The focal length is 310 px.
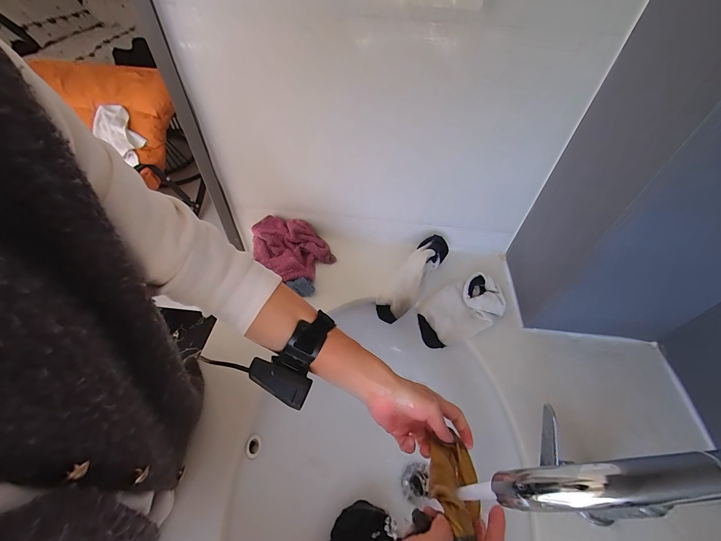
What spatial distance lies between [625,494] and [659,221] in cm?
44.6

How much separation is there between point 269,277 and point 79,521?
22.6 centimetres

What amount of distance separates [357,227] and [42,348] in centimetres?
48.8

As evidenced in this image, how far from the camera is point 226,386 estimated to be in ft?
1.447

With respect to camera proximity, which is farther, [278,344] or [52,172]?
[278,344]

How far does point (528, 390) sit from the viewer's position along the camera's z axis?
469 millimetres

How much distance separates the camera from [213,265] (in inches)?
11.77

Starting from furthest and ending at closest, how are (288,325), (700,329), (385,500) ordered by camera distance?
1. (700,329)
2. (385,500)
3. (288,325)

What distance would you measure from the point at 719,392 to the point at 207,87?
102.3 centimetres

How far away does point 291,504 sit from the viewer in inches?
16.16

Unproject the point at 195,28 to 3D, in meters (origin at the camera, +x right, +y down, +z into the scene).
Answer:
(-0.223, -0.327, 0.418)

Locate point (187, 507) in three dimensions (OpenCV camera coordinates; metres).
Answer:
(-0.201, 0.276, 0.361)

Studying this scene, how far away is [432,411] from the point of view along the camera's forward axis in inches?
13.81

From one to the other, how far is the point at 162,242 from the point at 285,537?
390 mm

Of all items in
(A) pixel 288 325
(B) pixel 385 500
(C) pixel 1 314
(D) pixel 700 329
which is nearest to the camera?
(C) pixel 1 314

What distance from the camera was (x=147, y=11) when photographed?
37.1 cm

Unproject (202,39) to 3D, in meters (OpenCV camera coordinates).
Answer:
(-0.219, -0.319, 0.428)

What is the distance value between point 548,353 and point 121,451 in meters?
0.539

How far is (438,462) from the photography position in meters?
0.349

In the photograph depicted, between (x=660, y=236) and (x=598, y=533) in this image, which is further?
(x=660, y=236)

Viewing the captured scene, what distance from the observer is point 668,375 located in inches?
18.15

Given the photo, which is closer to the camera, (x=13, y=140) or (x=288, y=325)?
(x=13, y=140)

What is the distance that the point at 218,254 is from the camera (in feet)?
1.003
